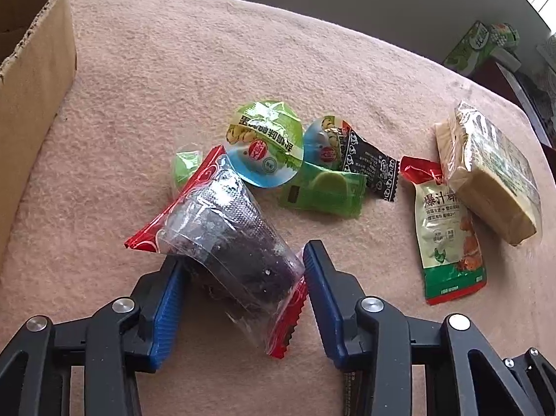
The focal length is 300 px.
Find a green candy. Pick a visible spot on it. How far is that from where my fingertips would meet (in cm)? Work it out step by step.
Where the fingertips would meet: pixel (247, 248), depth ≈ 13.1 cm
Green candy: pixel (322, 190), depth ≈ 14.8 cm
Ahead = object depth - fingertip depth = 14.8 - 13.1 = 1.7 cm
Right of the fingertips ≈ 3.7 cm
Down from the fingertips ≈ -2.4 cm
Total distance = √(ahead² + right² + down²) = √(1.7² + 3.7² + (-2.4)²) = 4.7 cm
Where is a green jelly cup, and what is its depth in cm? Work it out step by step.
Location: (265, 138)
Opposite edges: (228, 144), (302, 144)
Span in pixels = 302 - 228 = 74 px
Actual span ≈ 3.8 cm
Distance = focal length · actual span / span in pixels = 300 · 3.8 / 74 = 15.4 cm
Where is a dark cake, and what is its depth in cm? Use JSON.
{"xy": [227, 236], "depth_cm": 9.9}
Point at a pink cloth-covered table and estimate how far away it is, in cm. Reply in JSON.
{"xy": [203, 49], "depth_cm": 19.0}
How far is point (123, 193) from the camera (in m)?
0.128
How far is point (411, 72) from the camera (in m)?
0.259
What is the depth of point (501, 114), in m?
0.306
